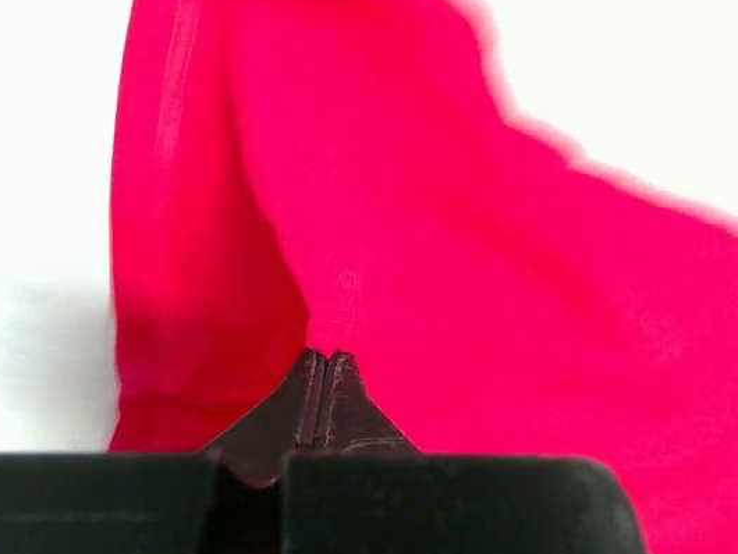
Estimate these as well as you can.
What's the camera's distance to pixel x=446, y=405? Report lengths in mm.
It's roughly 261 mm from the lens.

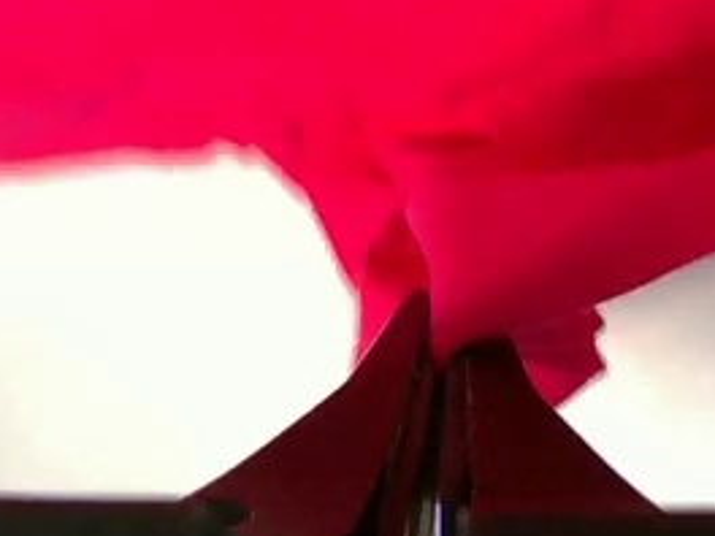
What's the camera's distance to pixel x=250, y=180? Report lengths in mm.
It's roughly 276 mm from the lens.

